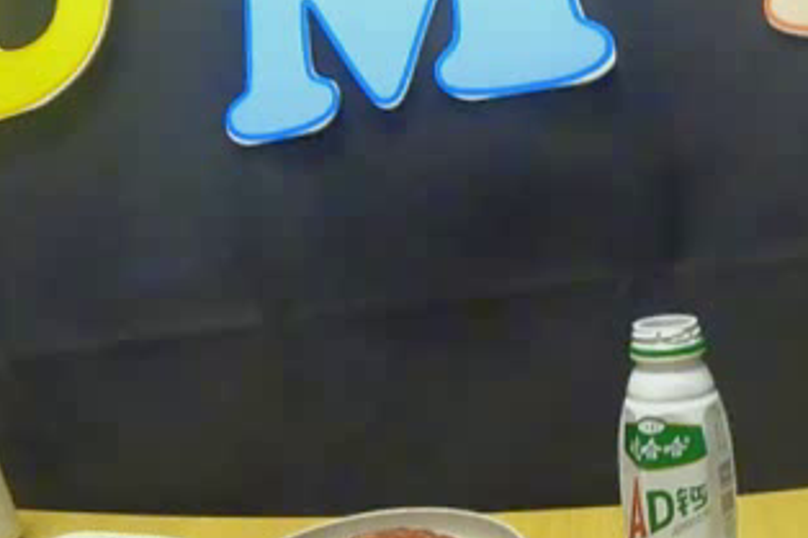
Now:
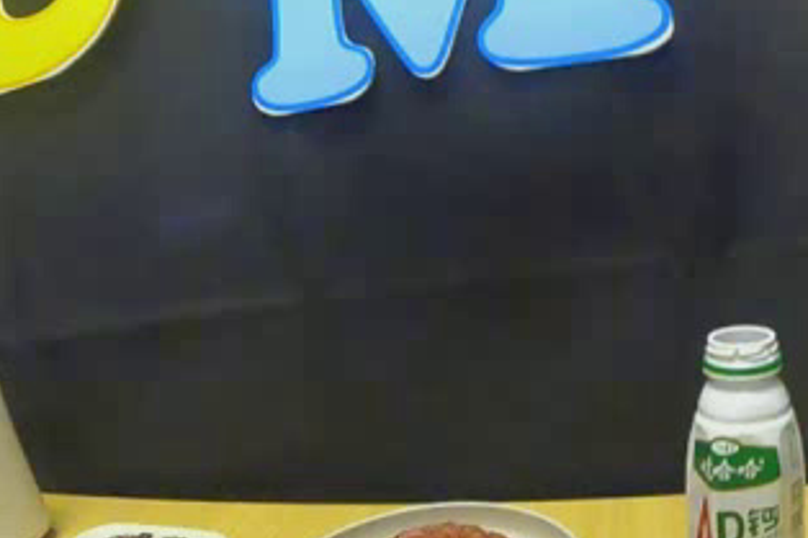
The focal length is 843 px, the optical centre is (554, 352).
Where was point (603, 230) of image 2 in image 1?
[552, 249]
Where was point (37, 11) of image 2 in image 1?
[26, 44]
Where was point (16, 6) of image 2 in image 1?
[7, 39]
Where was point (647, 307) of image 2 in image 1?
[597, 323]
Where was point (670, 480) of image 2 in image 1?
[610, 478]
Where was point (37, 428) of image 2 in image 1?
[12, 444]
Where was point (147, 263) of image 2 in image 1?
[123, 284]
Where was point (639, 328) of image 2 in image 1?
[590, 344]
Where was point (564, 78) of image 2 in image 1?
[516, 106]
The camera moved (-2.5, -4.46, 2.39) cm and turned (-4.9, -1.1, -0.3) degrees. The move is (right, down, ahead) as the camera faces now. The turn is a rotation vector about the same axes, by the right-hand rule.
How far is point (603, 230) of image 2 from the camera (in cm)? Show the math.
Match in image 1: (552, 249)
Lens distortion: too large to triangulate
Depth by eye: about 63.1 cm
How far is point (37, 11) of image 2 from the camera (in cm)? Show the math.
Match in image 1: (26, 44)
Lens distortion: too large to triangulate
Depth by eye: about 63.3 cm
